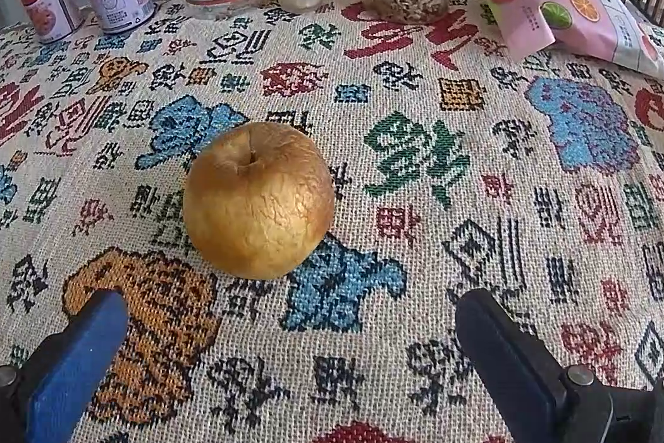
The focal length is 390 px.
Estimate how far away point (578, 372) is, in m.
0.06
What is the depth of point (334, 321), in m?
0.16
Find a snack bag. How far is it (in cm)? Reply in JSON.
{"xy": [541, 5], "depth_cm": 23.0}
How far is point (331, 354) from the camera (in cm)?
14.7
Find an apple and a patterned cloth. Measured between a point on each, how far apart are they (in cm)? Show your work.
Apple: pixel (260, 202), depth ≈ 14.2 cm
Patterned cloth: pixel (313, 416), depth ≈ 13.2 cm
Offset in the image plane ≈ 8.7 cm
Depth offset = 14.2 − 13.2 = 1.0 cm
Straight-line distance = √(offset in the image plane² + depth offset²) = √(8.7² + 1.0²) = 8.8 cm
